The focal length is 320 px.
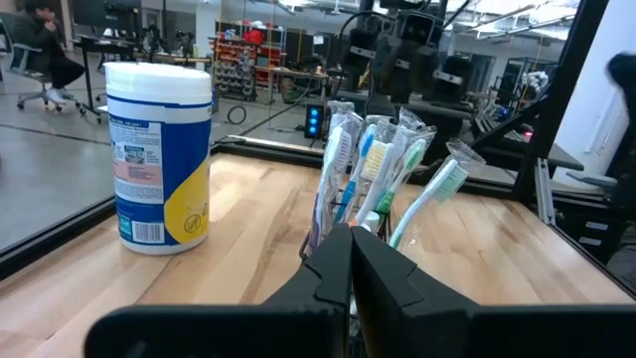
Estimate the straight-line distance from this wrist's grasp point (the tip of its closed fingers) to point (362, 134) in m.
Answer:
0.158

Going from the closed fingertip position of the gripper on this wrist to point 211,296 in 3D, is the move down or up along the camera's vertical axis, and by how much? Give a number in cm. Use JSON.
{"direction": "down", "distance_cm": 10.0}

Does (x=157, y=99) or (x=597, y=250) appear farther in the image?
(x=597, y=250)

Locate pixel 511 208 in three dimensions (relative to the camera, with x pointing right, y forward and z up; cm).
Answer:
(40.4, 67.8, -5.4)

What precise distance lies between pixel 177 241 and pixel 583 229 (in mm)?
819

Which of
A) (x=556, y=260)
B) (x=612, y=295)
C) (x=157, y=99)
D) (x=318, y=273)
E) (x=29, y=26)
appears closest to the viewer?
(x=318, y=273)

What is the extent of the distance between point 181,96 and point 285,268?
0.751 ft

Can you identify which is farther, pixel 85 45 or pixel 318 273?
pixel 85 45

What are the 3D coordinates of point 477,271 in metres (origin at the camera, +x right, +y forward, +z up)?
(0.216, 0.441, -0.123)

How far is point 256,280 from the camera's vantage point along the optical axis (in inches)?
14.46

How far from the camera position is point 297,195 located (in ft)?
1.986

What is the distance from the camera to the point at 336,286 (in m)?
0.065

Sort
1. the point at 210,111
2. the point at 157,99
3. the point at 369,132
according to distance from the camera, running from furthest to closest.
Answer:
the point at 210,111 → the point at 157,99 → the point at 369,132

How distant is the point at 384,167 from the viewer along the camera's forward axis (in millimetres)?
239

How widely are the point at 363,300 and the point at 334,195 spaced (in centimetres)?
17.7

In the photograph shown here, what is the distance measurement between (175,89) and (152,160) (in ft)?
0.259

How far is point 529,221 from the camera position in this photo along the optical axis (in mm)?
628

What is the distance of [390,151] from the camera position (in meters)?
0.236

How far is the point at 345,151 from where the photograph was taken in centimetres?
25.6

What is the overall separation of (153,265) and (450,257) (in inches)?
15.54

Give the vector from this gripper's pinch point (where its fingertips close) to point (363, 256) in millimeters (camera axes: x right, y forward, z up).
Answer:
(1, -25, 0)

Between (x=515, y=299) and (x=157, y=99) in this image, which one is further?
(x=515, y=299)

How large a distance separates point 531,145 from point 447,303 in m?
0.768

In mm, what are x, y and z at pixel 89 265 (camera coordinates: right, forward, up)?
(-254, 351, -91)

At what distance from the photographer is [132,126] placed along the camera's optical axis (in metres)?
0.327

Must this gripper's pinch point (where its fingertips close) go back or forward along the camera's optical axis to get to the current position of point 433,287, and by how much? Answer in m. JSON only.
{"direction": "back", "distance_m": 0.045}

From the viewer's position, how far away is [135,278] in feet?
1.124
